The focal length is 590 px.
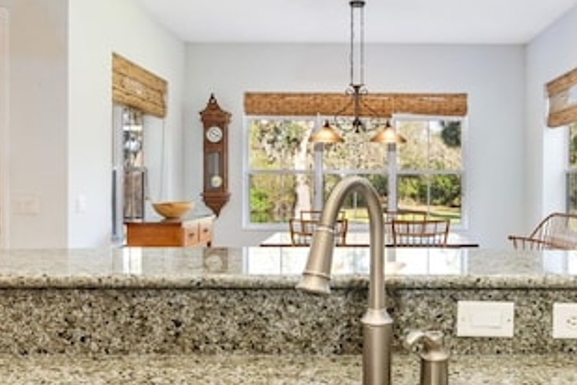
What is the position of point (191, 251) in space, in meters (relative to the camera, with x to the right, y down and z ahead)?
(-0.24, 0.15, 1.55)

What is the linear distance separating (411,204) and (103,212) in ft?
10.1

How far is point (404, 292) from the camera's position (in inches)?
44.8

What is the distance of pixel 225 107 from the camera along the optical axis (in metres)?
6.03

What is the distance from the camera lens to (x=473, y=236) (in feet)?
19.0

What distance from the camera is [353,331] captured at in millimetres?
1157

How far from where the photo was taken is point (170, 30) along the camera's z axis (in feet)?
18.2

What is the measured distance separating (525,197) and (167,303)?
16.9 ft

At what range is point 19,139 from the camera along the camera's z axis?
12.0 feet

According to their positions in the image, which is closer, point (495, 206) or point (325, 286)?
point (325, 286)

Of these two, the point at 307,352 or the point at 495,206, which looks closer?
the point at 307,352

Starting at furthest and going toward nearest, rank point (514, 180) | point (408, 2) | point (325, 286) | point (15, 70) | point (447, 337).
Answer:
1. point (514, 180)
2. point (408, 2)
3. point (15, 70)
4. point (447, 337)
5. point (325, 286)

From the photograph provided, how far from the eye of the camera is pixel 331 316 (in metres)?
1.16

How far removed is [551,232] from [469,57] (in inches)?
78.7

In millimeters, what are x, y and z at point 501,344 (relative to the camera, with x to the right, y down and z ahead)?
(422, 301, 1124)

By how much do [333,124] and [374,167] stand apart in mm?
613

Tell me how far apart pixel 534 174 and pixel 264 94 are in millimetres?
2761

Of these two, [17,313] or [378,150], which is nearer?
[17,313]

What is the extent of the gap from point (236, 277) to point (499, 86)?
518cm

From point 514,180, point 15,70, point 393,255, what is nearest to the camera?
point 393,255

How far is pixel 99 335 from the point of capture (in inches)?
47.9

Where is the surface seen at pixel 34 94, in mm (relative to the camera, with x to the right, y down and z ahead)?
(-1435, -568, 3630)

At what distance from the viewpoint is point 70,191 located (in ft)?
12.0
